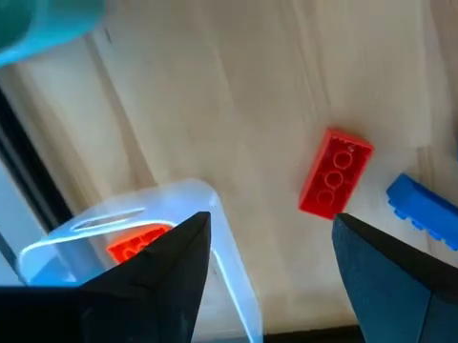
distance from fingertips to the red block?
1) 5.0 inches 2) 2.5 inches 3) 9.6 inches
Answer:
1)
